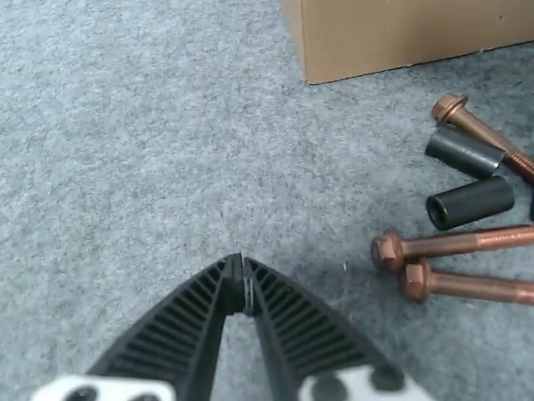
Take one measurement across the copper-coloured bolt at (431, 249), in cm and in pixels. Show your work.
Physical size ~ 6.9 cm
Opposite edges: (371, 252), (521, 246)
Apparent size = sqrt((521 - 371)**2 + (252 - 246)**2) = 150 px
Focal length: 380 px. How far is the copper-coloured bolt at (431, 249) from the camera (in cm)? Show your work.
Distance = focal length * physical size / apparent size = 380 * 6.9 / 150 = 17.5 cm
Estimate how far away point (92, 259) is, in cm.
20.4
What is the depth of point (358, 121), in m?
0.228
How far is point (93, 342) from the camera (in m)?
0.182
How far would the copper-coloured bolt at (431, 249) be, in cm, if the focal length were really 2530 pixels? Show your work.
Distance = focal length * physical size / apparent size = 2530 * 6.9 / 150 = 116.4 cm
